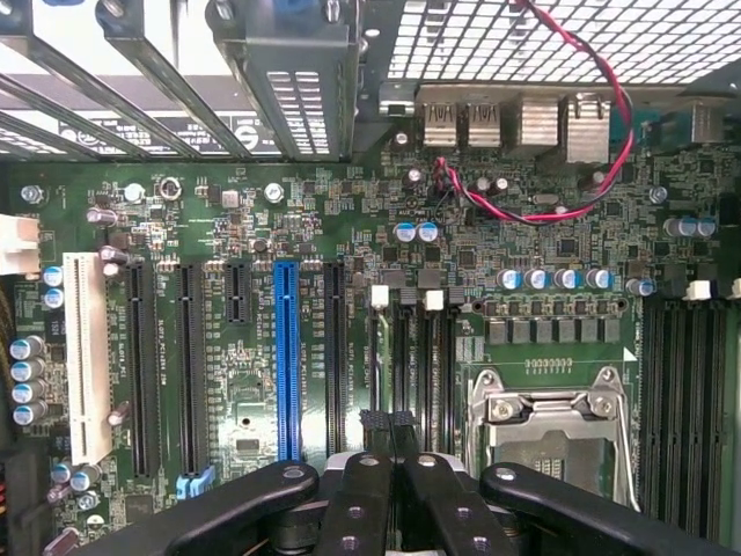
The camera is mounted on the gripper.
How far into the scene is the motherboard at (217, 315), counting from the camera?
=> 19.9 cm
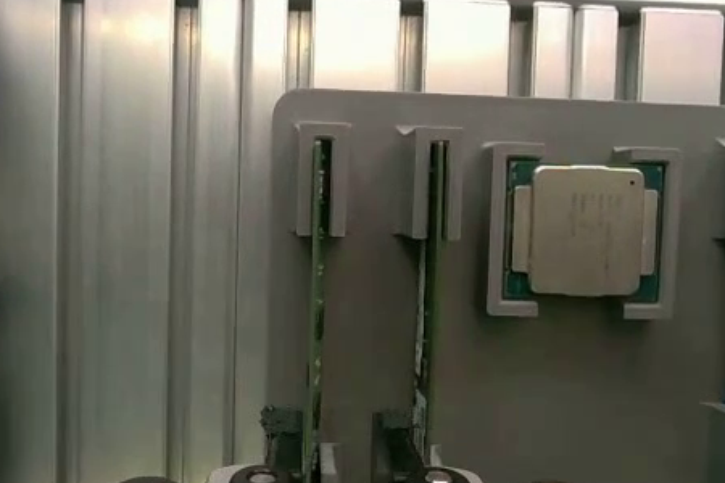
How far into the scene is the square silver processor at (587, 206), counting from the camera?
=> 20.9 cm
